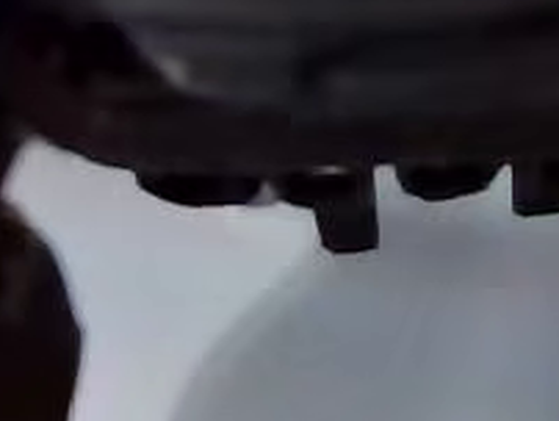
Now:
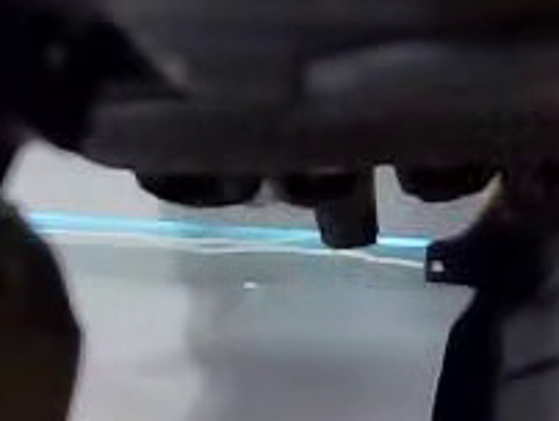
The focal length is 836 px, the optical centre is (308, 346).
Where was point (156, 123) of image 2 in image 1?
on the gripper
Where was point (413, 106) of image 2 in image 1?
on the gripper
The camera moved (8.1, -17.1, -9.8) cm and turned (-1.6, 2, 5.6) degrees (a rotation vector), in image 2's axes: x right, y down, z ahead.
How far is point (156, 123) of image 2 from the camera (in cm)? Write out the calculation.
Same point in image 1: it moves with the camera, so can't triangulate
Depth by eye ≈ 7.0 cm
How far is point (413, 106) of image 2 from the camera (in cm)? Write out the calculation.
Same point in image 1: it moves with the camera, so can't triangulate
Depth by eye ≈ 6.7 cm
